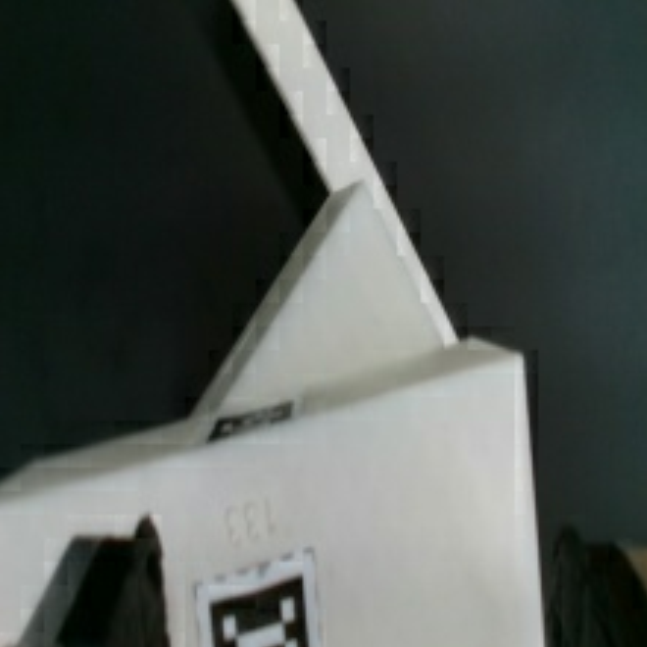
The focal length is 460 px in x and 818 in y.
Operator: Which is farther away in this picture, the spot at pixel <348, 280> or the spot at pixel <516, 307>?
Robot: the spot at pixel <516, 307>
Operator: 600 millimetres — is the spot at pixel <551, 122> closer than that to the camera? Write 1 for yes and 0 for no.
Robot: 1
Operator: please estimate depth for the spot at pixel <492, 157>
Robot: 262 millimetres
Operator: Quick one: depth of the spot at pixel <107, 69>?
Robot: 250 millimetres
